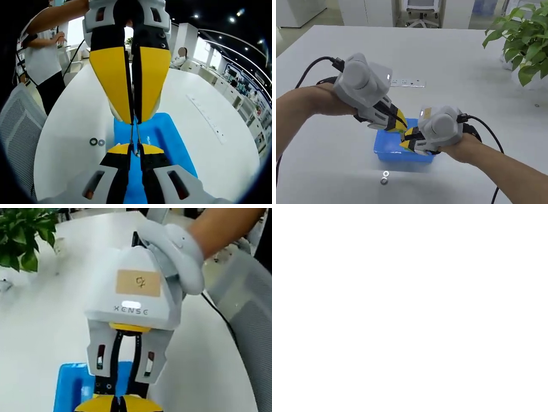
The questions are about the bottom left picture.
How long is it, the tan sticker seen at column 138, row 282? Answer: 0.025 metres
